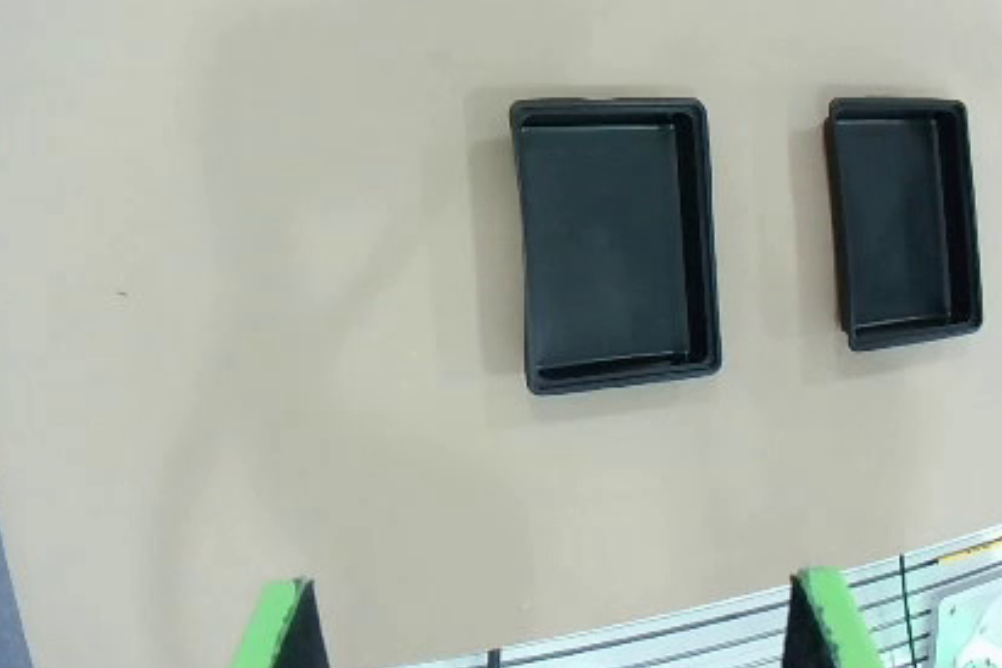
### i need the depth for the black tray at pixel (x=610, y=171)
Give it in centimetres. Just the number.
59.9

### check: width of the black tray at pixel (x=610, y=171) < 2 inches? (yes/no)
No.

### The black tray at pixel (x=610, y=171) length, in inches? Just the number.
7.4

